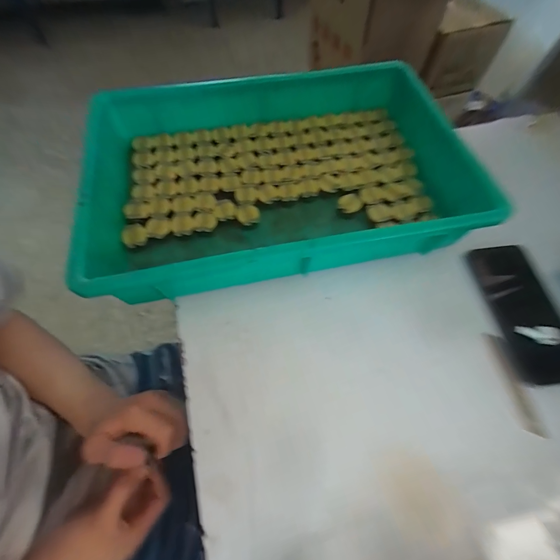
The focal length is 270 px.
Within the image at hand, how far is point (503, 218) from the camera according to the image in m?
0.27

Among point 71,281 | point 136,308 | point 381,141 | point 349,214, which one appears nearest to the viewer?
point 71,281

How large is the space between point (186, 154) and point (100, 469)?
397mm

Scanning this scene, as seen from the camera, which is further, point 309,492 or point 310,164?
point 310,164

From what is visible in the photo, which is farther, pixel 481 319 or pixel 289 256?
pixel 481 319

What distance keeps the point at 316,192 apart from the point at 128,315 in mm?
1009

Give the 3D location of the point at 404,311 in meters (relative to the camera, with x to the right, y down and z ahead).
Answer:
(0.142, 0.036, 0.312)

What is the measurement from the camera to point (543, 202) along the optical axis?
47.7 cm

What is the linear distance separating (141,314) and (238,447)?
3.125ft

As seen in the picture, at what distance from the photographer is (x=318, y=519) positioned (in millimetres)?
230

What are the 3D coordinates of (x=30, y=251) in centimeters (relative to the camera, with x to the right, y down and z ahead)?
(-103.0, -11.8, 113.2)

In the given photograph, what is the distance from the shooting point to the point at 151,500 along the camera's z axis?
0.30 meters

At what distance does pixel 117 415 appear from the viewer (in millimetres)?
275

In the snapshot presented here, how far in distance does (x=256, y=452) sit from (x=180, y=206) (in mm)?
288

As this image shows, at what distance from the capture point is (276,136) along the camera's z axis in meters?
0.40

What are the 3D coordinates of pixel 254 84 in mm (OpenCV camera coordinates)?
(-34, -259, 363)

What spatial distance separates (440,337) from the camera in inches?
11.95

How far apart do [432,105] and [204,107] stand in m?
0.34

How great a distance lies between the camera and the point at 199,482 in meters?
0.24

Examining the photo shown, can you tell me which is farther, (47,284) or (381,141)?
(47,284)

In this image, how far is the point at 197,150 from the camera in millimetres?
383

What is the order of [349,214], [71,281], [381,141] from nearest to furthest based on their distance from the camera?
1. [71,281]
2. [349,214]
3. [381,141]

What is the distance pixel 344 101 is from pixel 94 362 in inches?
21.78
